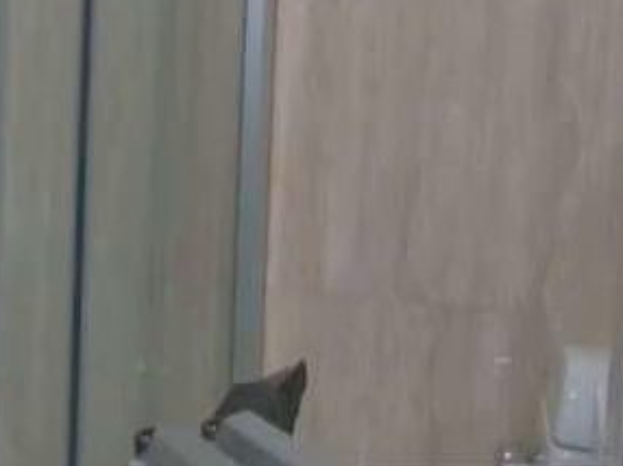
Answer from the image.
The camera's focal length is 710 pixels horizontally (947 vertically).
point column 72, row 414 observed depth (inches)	23
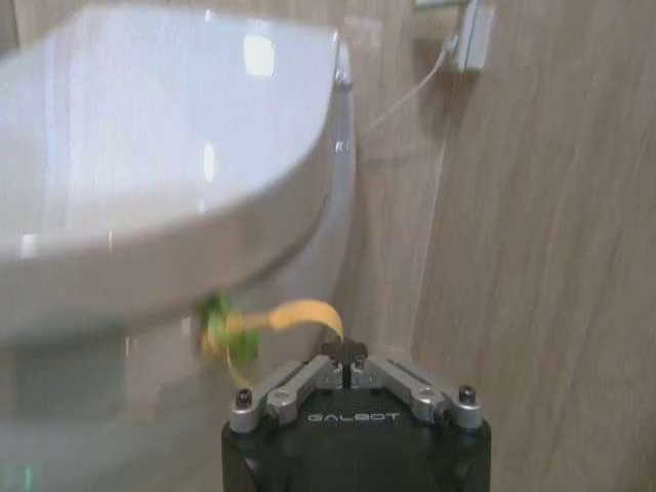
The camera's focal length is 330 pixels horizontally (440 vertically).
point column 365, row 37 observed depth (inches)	30
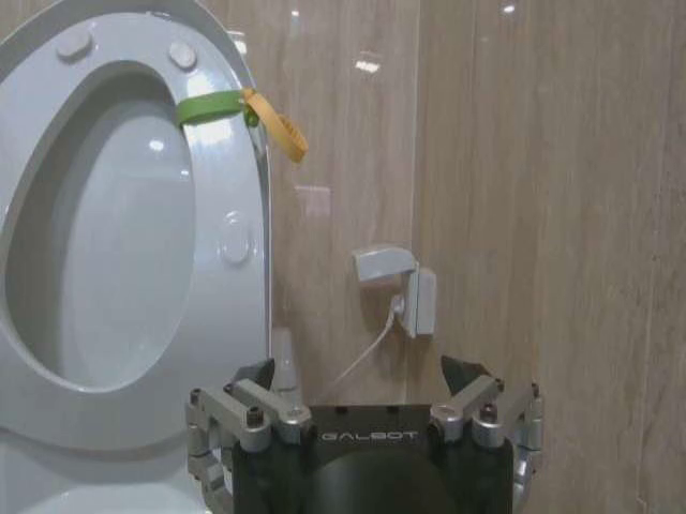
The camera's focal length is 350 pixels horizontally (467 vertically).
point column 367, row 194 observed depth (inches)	31
